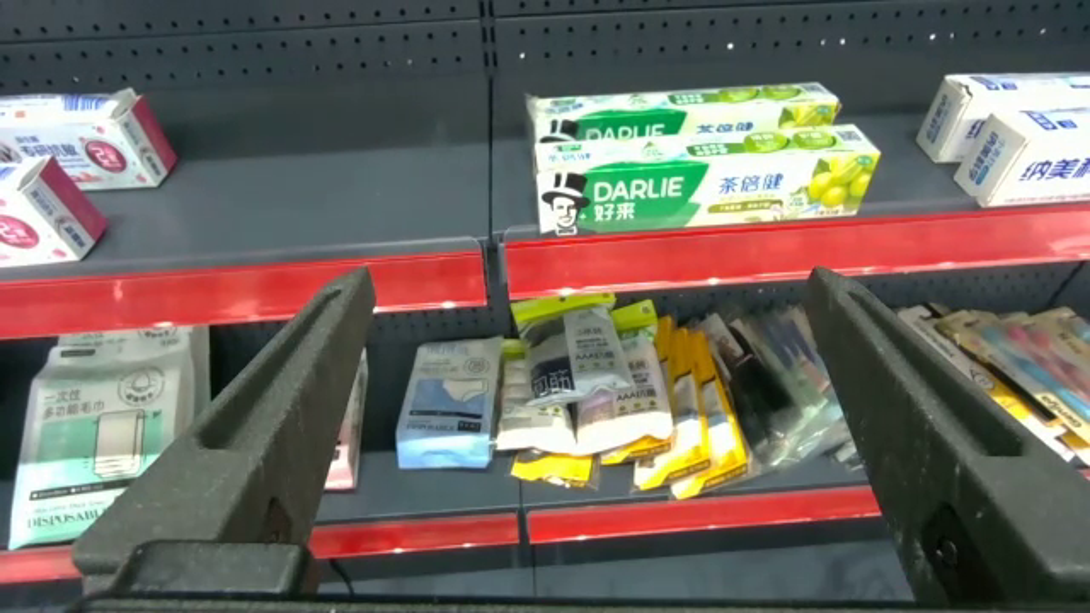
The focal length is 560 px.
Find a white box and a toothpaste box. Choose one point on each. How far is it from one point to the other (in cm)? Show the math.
White box: pixel (1027, 162), depth ≈ 37.6 cm
Toothpaste box: pixel (51, 220), depth ≈ 36.2 cm
Difference across the image ≈ 65.4 cm
Depth difference = 37.6 − 36.2 = 1.4 cm
Total distance = √(difference across the image² + depth difference²) = √(65.4² + 1.4²) = 65.4 cm
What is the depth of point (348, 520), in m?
0.686
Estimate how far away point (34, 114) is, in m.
0.405
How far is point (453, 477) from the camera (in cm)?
73.1
